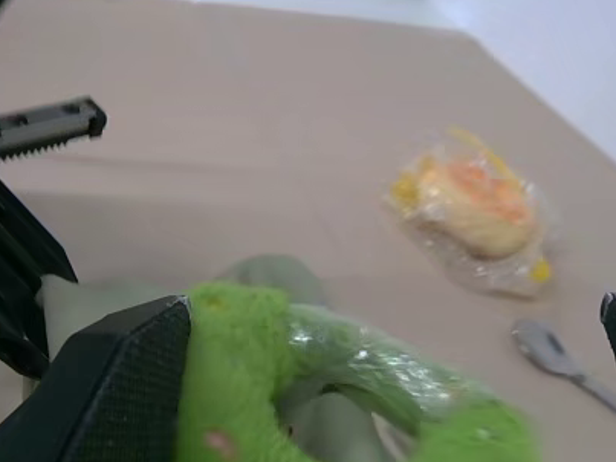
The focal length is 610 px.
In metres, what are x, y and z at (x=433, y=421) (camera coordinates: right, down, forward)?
(0.022, 0.033, 0.102)

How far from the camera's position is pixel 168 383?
90 millimetres

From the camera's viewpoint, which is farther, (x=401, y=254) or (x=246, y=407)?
(x=401, y=254)

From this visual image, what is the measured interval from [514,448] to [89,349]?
0.223ft

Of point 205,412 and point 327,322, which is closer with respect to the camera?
point 205,412

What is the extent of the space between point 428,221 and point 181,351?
0.358 metres

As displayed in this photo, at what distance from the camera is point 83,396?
0.066 m

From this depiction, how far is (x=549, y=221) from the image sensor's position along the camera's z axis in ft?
1.575

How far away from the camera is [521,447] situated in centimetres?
9.8

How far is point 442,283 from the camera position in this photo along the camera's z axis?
1.349 ft

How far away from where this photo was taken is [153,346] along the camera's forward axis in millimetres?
85

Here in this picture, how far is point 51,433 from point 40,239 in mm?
135

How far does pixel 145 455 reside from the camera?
7.9 cm

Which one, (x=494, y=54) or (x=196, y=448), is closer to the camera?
(x=196, y=448)

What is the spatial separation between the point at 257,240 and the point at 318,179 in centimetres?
9.4

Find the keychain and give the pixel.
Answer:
(363, 450)

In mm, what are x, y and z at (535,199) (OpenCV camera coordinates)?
(186, -25, 484)

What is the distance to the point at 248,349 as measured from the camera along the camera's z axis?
0.104m
